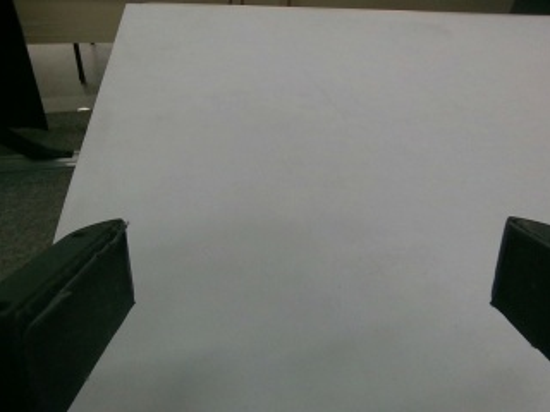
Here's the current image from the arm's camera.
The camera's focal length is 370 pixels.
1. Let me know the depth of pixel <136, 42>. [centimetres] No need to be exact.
30 centimetres.
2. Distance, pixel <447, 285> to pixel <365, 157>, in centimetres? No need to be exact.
9 centimetres.
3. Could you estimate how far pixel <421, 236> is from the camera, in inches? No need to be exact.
7 inches.
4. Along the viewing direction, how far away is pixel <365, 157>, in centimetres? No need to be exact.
21 centimetres.
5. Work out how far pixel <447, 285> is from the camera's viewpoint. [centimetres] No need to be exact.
15 centimetres.
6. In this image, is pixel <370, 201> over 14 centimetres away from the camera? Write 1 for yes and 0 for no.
1
